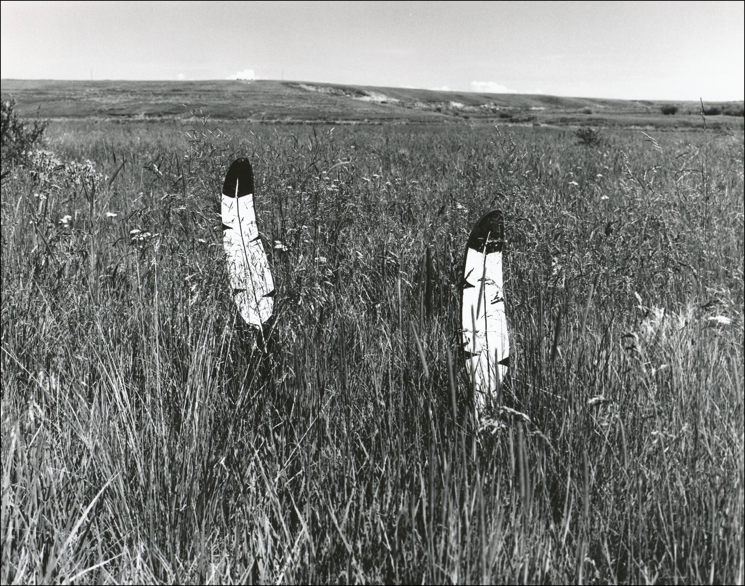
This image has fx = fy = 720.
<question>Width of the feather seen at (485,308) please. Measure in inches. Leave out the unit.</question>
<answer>6.5</answer>
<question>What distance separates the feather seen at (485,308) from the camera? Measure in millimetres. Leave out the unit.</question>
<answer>2679</answer>
